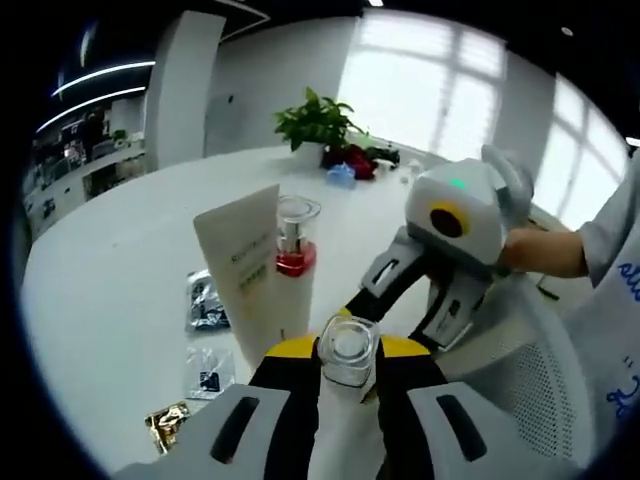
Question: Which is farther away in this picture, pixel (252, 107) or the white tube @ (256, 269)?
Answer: Pixel (252, 107)

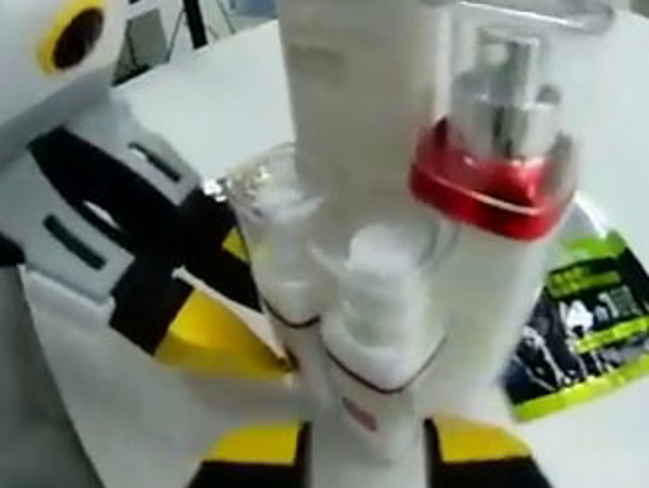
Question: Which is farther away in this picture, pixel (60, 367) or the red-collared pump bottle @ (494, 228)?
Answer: Pixel (60, 367)

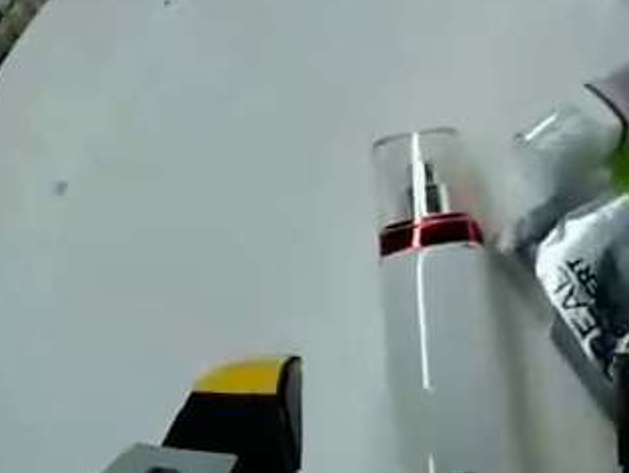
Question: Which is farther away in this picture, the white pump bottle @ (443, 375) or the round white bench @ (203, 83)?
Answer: The round white bench

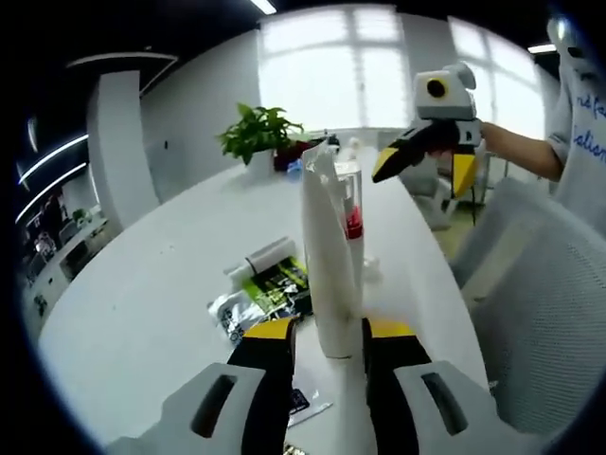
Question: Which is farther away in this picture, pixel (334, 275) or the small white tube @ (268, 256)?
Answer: The small white tube @ (268, 256)

